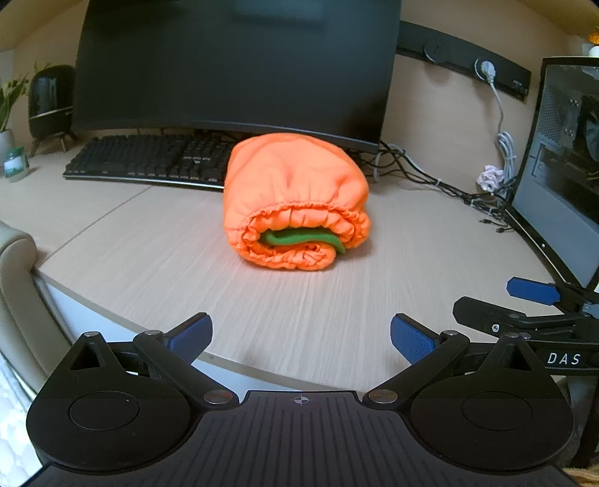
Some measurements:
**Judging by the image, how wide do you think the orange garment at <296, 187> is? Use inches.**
6.0 inches

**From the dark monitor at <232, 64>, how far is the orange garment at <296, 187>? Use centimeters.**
31.2 centimeters

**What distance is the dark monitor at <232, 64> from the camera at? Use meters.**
0.394 meters

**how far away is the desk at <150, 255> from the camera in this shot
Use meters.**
0.283 meters

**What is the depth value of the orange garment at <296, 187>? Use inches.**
10.5 inches

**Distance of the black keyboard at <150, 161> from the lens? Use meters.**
0.436 meters

